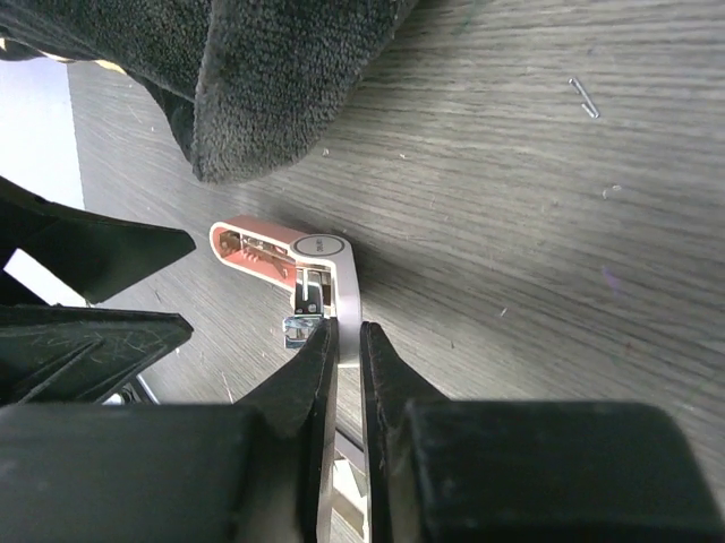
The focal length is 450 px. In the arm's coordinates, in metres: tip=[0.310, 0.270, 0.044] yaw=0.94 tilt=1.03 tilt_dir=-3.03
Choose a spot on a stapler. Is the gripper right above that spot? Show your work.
Stapler: pixel (308, 265)
Where the gripper would land: (415, 312)
Offset right in the picture ≈ -0.033 m
Offset up in the picture ≈ 0.017 m
Picture right, in the arm's axes = (cos(yaw), sin(yaw)) = (cos(0.94), sin(0.94)) = (0.590, 0.808)
Picture up, in the arm's axes = (-sin(yaw), cos(yaw)) = (-0.808, 0.590)
Move = offset right × picture right + offset up × picture up = -0.033 × (0.590, 0.808) + 0.017 × (-0.808, 0.590) = (-0.033, -0.017) m
Target = tip + move = (0.310, 0.270) + (-0.033, -0.017) = (0.277, 0.253) m
Distance to move = √((-0.033)² + (-0.017)²) = 0.037 m
Lined up (within 0.02 m)? 0.037 ≥ 0.02, so no
